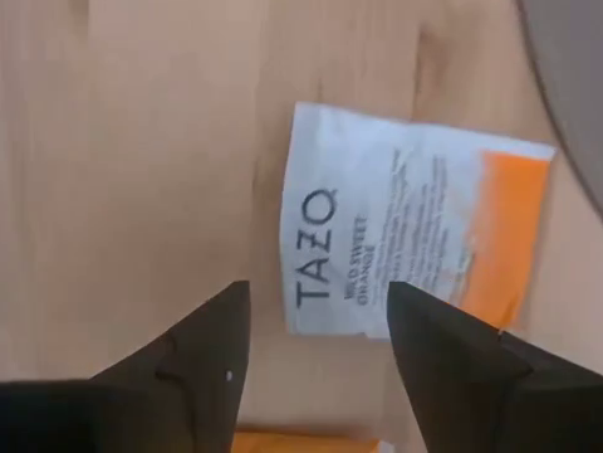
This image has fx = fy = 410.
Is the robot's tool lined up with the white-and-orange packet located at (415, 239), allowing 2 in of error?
yes

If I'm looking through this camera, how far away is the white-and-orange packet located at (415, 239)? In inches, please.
4.9

